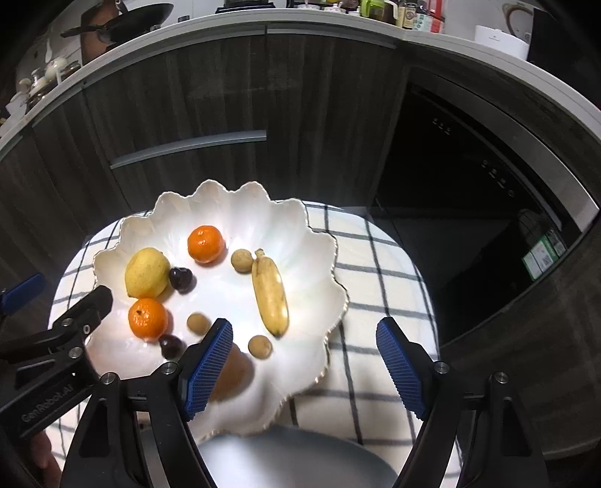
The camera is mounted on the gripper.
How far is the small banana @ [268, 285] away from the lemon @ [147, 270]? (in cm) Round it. ~13 cm
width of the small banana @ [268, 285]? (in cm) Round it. ~3 cm
